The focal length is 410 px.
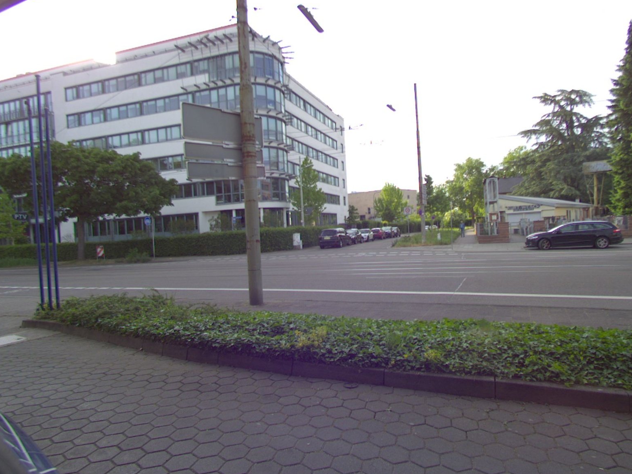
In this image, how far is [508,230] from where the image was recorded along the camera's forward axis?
1077 inches

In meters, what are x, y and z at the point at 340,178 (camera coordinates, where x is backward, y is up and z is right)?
(-71.76, 10.01, 4.48)

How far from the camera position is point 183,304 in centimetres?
1058

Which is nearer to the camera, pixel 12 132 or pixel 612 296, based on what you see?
pixel 612 296

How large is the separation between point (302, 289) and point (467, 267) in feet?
22.5

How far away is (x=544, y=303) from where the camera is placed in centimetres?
841

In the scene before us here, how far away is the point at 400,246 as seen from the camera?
99.9 ft

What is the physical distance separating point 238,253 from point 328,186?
1370 inches

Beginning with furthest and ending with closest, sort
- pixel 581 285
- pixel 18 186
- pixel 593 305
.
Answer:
pixel 18 186 → pixel 581 285 → pixel 593 305

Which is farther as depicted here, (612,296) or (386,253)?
(386,253)

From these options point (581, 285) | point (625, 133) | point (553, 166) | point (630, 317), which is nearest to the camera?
point (630, 317)

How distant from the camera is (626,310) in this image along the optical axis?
22.4 feet

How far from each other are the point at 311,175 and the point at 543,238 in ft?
79.4

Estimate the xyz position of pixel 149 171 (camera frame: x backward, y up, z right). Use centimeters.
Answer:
(-3364, 515, -1345)

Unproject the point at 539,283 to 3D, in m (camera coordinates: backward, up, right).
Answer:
(-10.51, -1.21, 5.93)

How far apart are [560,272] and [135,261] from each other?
1123 inches

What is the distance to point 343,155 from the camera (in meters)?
73.9

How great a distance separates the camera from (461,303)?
351 inches

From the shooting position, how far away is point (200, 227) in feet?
142

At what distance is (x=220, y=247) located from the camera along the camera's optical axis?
108 ft

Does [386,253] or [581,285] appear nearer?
[581,285]

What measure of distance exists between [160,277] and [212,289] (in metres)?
6.41

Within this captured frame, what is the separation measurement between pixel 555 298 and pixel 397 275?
6028mm
